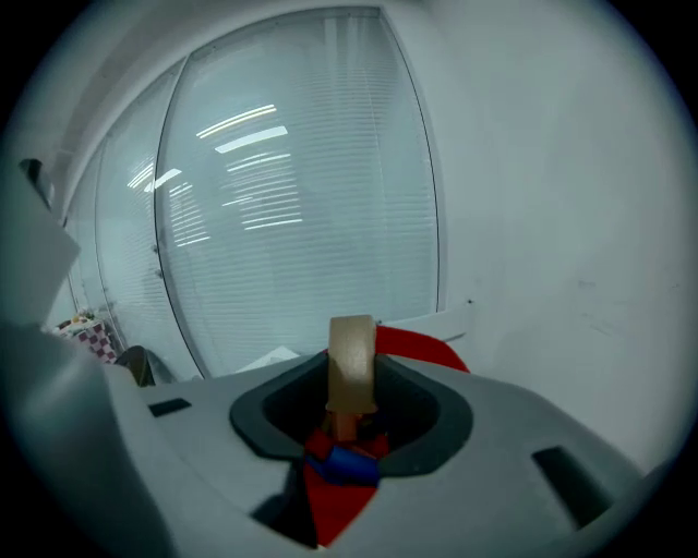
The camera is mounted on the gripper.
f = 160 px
Prompt: Straight-line distance, the tan wooden toy block at (352, 350) to the point at (465, 341)?
Response: 65.6 cm

Prompt: Quick one: depth of the tan wooden toy block at (352, 350)?
Response: 9.8 cm

Prompt: How far apart, point to point, are the point at (353, 391) and the point at (445, 225)?
Response: 51.4 cm

Prompt: Which would the camera see as farther away: the point at (353, 391) or the point at (345, 284)?
Response: The point at (345, 284)

